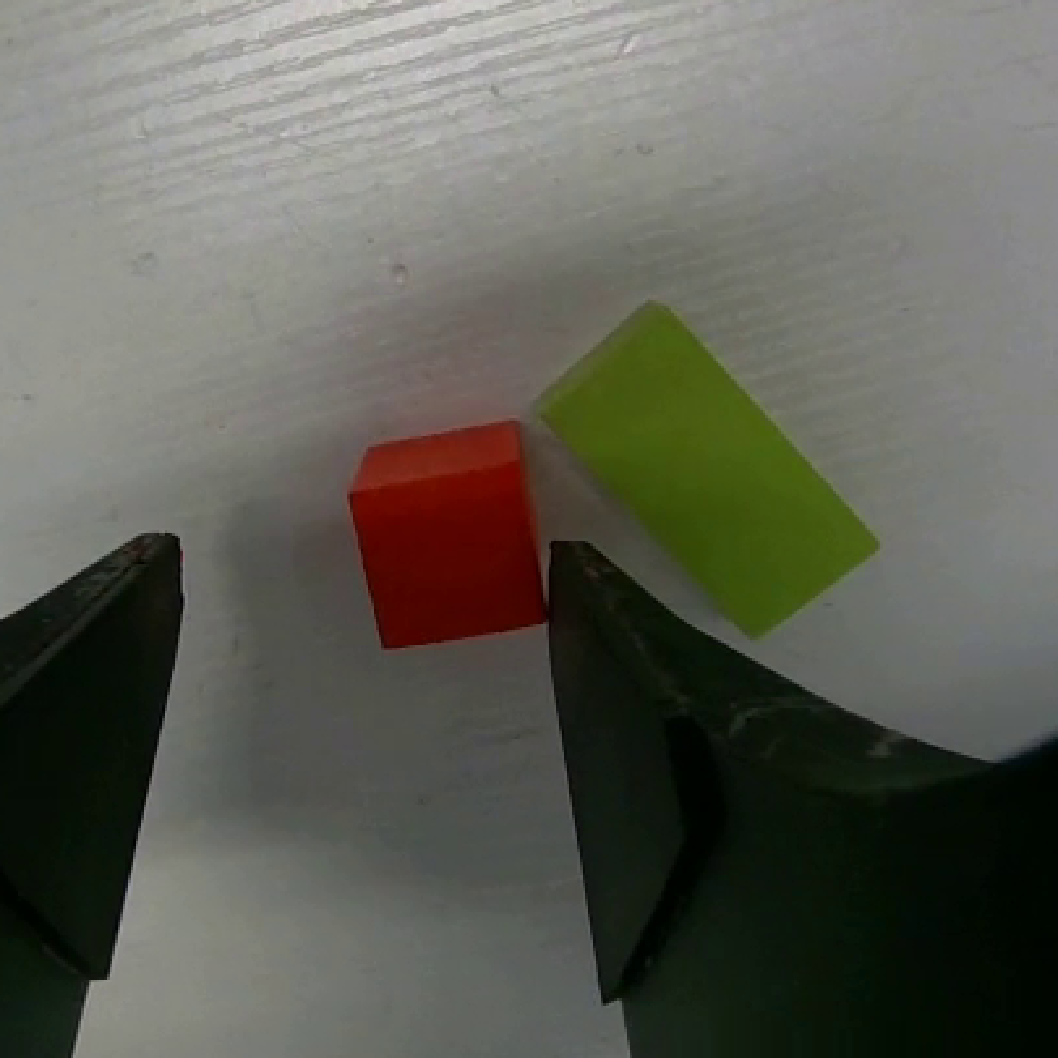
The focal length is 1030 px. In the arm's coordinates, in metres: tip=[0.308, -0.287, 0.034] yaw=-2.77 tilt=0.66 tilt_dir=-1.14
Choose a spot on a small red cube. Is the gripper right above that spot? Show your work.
Small red cube: at (442, 502)
Where the gripper would land: (358, 561)
Gap right in the picture ~ 0.012 m
Gap up in the picture ~ 0.009 m
Picture right, in the arm's axes = (cos(yaw), sin(yaw)) = (cos(-2.77), sin(-2.77)) = (-0.932, -0.363)
Picture up, in the arm's axes = (-sin(yaw), cos(yaw)) = (0.363, -0.932)
Move = gap right * picture right + gap up * picture up = 0.012 * (-0.932, -0.363) + 0.009 * (0.363, -0.932) = (-0.008, -0.013) m
Goal = tip + move = (0.308, -0.287) + (-0.008, -0.013) = (0.300, -0.300) m
Length of the move = sqrt((-0.008)**2 + (-0.013)**2) = 0.015 m
Lined up (within 0.02 m)? 0.015 < 0.02, so yes
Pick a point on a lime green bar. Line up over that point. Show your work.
Lime green bar: at (651, 411)
Where the gripper would land: (358, 561)
Gap right in the picture ~ 0.043 m
Gap up in the picture ~ 0.021 m
Picture right, in the arm's axes = (cos(yaw), sin(yaw)) = (cos(-2.77), sin(-2.77)) = (-0.932, -0.363)
Picture up, in the arm's axes = (-sin(yaw), cos(yaw)) = (0.363, -0.932)
Move = gap right * picture right + gap up * picture up = 0.043 * (-0.932, -0.363) + 0.021 * (0.363, -0.932) = (-0.032, -0.035) m
Goal = tip + move = (0.308, -0.287) + (-0.032, -0.035) = (0.276, -0.322) m
Length of the move = sqrt((-0.032)**2 + (-0.035)**2) = 0.047 m
Lined up to begin with (within 0.02 m)? 0.047 >= 0.02, so no
